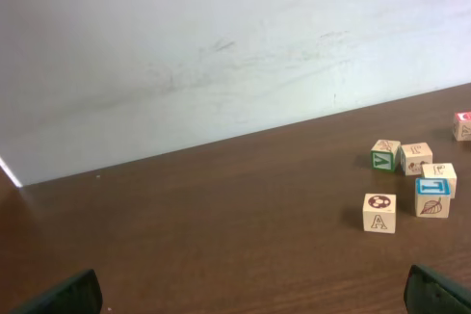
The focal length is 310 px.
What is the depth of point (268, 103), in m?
0.60
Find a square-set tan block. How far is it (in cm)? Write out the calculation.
Pixel: (379, 202)
Edges: (379, 194), (379, 231)
Span in pixels = 231 - 194 = 37 px
Physical span ~ 3.9 cm
Distance = focal length * physical span / span in pixels = 310 * 3.9 / 37 = 32.7 cm
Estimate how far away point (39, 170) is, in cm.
67.0
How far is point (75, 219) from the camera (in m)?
0.51
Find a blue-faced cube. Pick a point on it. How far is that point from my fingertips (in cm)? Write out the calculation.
Where the fingertips would meet: pixel (251, 284), depth ~ 9.5 cm
Blue-faced cube: pixel (432, 192), depth ~ 31.5 cm
Ahead = object depth - fingertip depth = 31.5 - 9.5 = 22.0 cm
Right of the fingertips ~ 18.1 cm
Down from the fingertips ~ -1.5 cm
Total distance = sqrt(ahead**2 + right**2 + down**2) = sqrt(22.0**2 + 18.1**2 + (-1.5)**2) = 28.5 cm
